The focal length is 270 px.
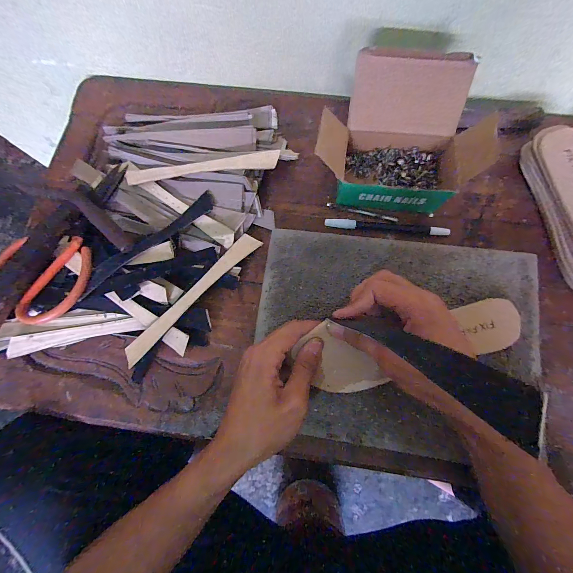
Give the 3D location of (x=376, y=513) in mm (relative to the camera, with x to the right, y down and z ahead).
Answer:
(207, 518, 622)

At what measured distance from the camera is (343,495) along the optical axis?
0.635m

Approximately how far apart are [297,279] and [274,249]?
4.3cm

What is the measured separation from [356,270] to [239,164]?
0.186 meters

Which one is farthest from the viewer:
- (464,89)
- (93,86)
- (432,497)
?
(432,497)

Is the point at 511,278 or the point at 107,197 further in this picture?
the point at 107,197

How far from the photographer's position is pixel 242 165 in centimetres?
32.3

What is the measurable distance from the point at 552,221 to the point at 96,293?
516 mm

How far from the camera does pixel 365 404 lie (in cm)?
27.6

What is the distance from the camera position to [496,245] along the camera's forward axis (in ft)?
1.073

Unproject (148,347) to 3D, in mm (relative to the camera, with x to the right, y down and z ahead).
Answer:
(-143, 63, 283)

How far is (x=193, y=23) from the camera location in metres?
0.327

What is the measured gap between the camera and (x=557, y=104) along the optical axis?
0.349 m

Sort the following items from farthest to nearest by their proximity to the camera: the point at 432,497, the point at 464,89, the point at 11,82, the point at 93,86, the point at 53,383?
the point at 432,497 → the point at 11,82 → the point at 93,86 → the point at 53,383 → the point at 464,89

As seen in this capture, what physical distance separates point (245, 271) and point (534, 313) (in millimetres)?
316

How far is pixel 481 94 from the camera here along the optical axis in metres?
0.348

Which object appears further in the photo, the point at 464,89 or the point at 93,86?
the point at 93,86

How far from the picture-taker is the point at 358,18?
29.4 centimetres

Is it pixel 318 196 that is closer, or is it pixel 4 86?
pixel 318 196

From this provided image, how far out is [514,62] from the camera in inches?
12.36

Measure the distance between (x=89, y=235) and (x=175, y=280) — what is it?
109 millimetres

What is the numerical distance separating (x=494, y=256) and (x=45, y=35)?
2.105 ft

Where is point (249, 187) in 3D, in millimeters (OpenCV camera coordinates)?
(-44, -116, 320)
